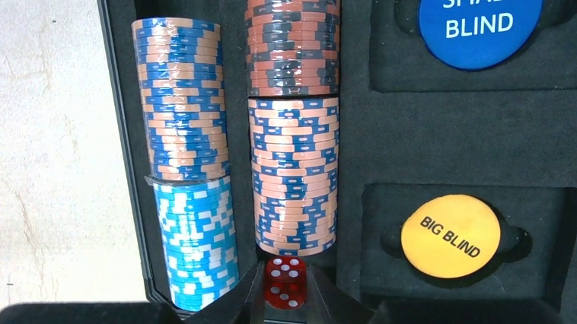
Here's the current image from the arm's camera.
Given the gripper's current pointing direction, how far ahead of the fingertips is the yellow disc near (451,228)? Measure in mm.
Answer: Approximately 24 millimetres.
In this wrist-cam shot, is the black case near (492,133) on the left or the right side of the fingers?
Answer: Right, I think.
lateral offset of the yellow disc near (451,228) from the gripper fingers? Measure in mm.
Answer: It comes to 84 millimetres to the right.
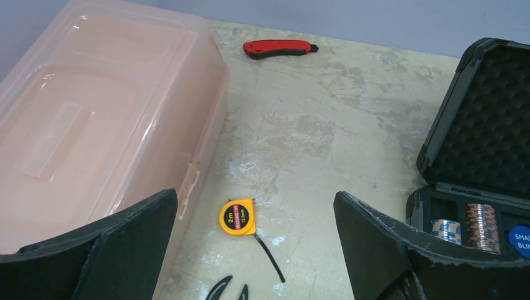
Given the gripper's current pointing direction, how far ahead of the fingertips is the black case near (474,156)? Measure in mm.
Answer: Approximately 187 millimetres.
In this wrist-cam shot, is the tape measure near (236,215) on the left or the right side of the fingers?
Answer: Left, I think.
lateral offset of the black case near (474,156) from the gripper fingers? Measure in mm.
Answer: It comes to 323 millimetres to the right.
